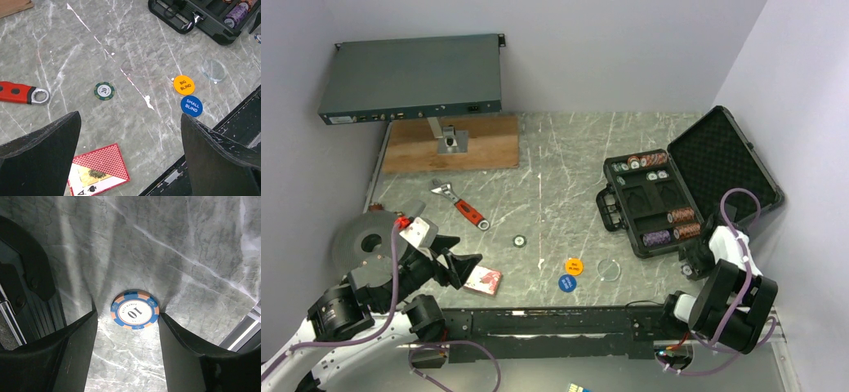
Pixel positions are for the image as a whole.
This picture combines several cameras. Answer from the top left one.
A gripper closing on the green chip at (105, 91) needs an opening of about 4.1 centimetres.
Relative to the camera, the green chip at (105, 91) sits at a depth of 42.3 centimetres.
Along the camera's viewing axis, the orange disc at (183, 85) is 46.9 centimetres out.
